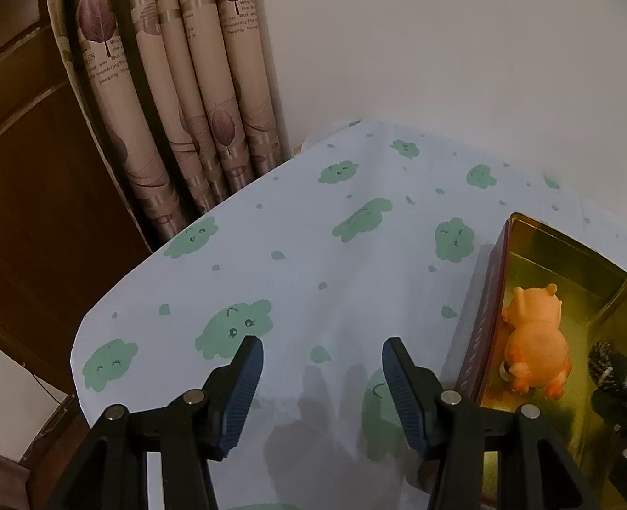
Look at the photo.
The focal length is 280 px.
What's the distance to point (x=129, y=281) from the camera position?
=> Roughly 24.4 centimetres.
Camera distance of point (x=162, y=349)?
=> Around 18.9 centimetres.
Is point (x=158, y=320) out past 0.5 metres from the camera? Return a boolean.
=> False
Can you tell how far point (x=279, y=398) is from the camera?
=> The depth is 16.1 centimetres.
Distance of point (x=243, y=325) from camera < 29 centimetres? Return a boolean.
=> True
